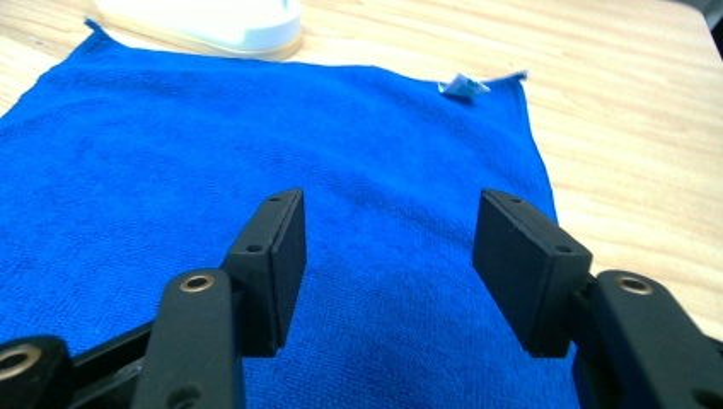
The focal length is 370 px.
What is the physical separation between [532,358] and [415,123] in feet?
0.430

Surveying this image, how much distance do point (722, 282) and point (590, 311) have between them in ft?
0.515

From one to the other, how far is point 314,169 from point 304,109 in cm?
5.0

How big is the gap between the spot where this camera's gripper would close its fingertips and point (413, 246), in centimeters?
5.0

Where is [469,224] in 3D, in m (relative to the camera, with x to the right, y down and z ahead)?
(0.049, 0.009, 0.166)

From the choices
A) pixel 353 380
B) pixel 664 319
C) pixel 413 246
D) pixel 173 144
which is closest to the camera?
pixel 664 319

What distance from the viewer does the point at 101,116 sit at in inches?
7.95

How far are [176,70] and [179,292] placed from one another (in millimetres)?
211

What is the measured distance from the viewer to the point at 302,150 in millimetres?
189

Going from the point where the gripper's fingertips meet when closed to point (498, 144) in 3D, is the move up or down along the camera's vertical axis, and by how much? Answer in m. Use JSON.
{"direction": "up", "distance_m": 0.039}

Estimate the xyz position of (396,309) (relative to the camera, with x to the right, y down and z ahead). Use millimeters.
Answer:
(14, 40, 141)

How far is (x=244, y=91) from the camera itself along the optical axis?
0.725 ft

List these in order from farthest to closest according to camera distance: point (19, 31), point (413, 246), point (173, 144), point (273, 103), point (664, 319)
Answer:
1. point (19, 31)
2. point (273, 103)
3. point (173, 144)
4. point (413, 246)
5. point (664, 319)

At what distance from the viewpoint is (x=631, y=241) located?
0.177 meters

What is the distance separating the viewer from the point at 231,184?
173mm

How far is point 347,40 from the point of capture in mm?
280

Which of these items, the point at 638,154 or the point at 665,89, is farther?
the point at 665,89

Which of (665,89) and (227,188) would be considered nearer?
(227,188)

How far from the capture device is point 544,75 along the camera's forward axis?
0.266 meters

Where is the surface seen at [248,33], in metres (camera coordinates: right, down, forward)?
(-0.072, -0.109, 0.236)

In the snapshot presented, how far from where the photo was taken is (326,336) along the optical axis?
0.134 metres

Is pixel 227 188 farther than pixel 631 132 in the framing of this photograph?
No

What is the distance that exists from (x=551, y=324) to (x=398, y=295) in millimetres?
74

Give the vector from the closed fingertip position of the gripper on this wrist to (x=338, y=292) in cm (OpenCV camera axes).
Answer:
(-1.8, 2.8, 3.2)

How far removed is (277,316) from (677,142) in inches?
10.51

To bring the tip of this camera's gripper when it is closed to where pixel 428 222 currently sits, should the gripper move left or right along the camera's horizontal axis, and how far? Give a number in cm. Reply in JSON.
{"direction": "right", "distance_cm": 2.1}

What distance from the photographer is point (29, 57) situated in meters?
0.242
